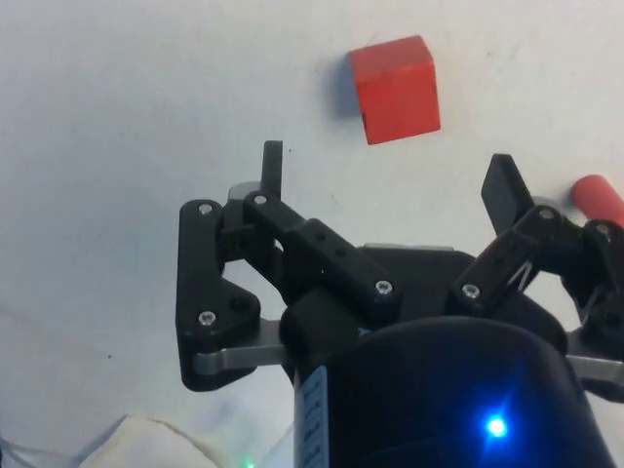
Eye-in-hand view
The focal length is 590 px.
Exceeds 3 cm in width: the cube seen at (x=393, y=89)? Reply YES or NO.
YES
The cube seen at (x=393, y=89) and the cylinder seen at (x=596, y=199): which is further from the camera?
It's the cylinder.
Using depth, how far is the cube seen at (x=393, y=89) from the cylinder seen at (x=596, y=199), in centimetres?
About 19.5 cm apart.
